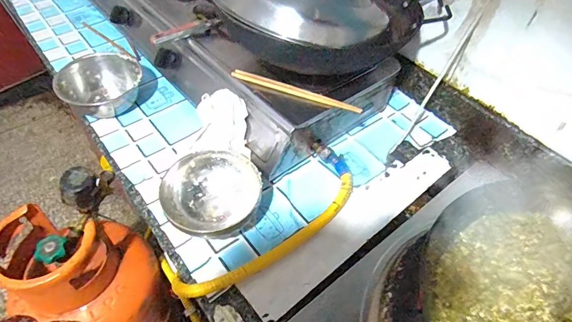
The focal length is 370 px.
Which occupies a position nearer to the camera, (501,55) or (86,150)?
(501,55)

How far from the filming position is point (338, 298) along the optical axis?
54.6cm

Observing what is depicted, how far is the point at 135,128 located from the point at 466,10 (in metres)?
0.649

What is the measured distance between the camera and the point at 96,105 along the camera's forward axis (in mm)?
719

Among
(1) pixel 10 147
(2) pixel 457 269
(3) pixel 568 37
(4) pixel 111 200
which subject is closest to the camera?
(2) pixel 457 269

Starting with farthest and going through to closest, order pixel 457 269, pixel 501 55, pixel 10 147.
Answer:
1. pixel 10 147
2. pixel 501 55
3. pixel 457 269

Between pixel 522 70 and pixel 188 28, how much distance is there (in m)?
0.612

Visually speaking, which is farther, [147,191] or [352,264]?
[147,191]

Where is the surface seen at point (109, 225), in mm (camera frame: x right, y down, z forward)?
(-425, 156, 900)

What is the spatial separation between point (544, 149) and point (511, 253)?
267 mm

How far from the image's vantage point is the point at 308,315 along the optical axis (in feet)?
1.745

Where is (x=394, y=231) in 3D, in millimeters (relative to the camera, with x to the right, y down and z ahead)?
(180, 117, 617)

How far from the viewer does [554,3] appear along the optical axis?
543 mm

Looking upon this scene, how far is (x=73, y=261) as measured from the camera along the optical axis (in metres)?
0.674

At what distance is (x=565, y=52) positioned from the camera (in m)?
0.563

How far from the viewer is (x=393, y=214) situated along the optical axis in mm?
633

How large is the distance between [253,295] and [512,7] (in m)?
0.589

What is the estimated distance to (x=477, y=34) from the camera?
645mm

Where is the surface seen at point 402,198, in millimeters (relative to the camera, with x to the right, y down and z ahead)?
(203, 65, 652)

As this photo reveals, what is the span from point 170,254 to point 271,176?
0.667ft

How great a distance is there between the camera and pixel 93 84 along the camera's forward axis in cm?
79.2

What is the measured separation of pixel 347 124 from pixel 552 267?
390mm
